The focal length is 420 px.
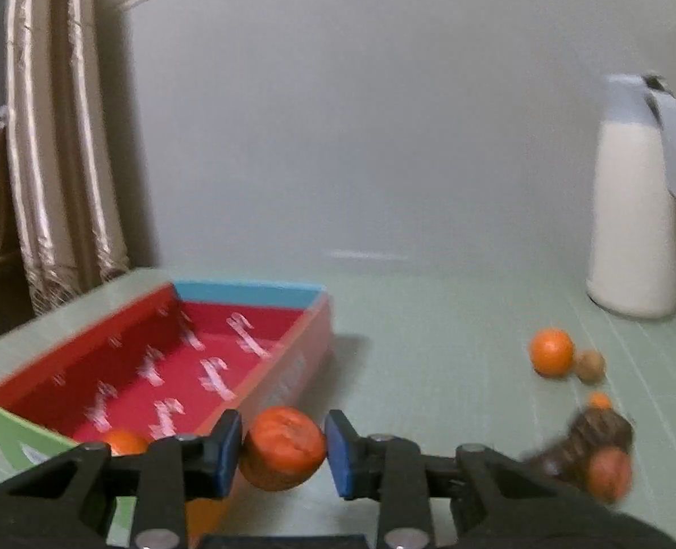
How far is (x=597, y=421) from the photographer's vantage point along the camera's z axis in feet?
0.697

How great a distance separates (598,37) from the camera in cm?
43.4

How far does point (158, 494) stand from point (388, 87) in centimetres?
59.2

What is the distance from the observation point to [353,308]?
48.2 cm

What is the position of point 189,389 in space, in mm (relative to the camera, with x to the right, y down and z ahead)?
(-119, 92, 318)

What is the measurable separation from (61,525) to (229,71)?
0.704 meters

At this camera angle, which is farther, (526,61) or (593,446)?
(526,61)

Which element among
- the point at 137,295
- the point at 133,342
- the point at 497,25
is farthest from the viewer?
the point at 137,295

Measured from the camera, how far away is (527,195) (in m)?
0.536

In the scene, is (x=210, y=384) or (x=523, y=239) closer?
(x=210, y=384)

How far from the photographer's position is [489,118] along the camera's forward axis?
1.723 ft

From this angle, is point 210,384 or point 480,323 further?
point 480,323

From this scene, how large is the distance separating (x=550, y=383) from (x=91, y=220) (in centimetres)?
77.6

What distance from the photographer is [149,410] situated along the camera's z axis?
0.940 ft

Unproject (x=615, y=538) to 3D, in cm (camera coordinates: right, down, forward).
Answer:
(4.7, 4.0, 4.8)

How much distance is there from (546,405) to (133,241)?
0.779 meters

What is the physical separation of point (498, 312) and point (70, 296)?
2.334ft

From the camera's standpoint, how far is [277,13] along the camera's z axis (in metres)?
0.574

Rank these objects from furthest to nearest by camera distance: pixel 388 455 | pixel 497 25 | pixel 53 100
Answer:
pixel 53 100, pixel 497 25, pixel 388 455

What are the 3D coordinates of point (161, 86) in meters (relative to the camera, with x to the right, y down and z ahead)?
(-0.309, -0.353, 0.674)

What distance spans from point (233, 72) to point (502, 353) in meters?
0.574

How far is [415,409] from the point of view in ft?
0.949

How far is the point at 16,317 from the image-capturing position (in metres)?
0.704
